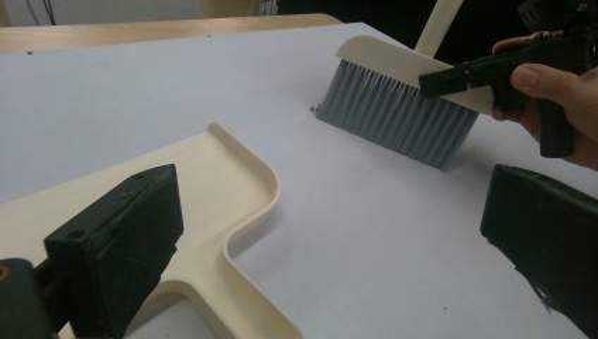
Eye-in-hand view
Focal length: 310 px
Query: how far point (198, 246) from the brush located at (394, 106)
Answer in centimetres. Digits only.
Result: 23.3
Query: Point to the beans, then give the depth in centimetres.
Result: not visible
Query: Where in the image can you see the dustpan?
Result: (212, 187)
